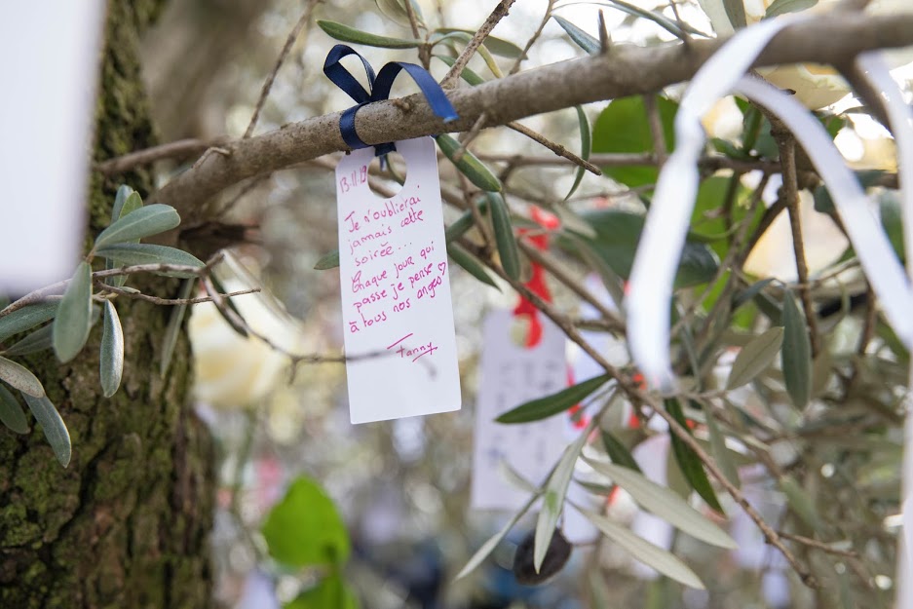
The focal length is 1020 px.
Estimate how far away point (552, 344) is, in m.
0.544
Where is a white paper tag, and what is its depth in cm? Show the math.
Position in the image: (397, 291)
Opposite edges: (397, 143), (402, 416)
Size in the image = √((402 - 397)² + (416 - 143)²) = 273 px
Actual size ≈ 9.3 cm
Distance = focal length × actual size / size in the image = 1020 × 9.3 / 273 = 34.7 cm
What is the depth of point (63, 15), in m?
0.309
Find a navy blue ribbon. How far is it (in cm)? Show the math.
Position in the image: (380, 92)
Opposite edges: (323, 73), (452, 105)
Size in the image = √((452 - 323)² + (105 - 73)²) = 133 px
Actual size ≈ 4.4 cm
Distance = focal length × actual size / size in the image = 1020 × 4.4 / 133 = 33.7 cm
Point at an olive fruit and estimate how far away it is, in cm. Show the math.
Position in the image: (548, 562)
Opposite edges: (513, 575), (568, 542)
Size in the image = √((568 - 513)² + (575 - 542)²) = 64 px
Actual size ≈ 2.6 cm
Distance = focal length × actual size / size in the image = 1020 × 2.6 / 64 = 41.4 cm
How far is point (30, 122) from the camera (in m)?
0.305
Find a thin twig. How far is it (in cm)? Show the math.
Position in the image: (659, 409)
Opposite edges: (463, 240), (819, 585)
Size in the image = √((819 - 463)² + (585 - 240)²) = 496 px
Actual size ≈ 18.5 cm
Distance = focal length × actual size / size in the image = 1020 × 18.5 / 496 = 38.0 cm
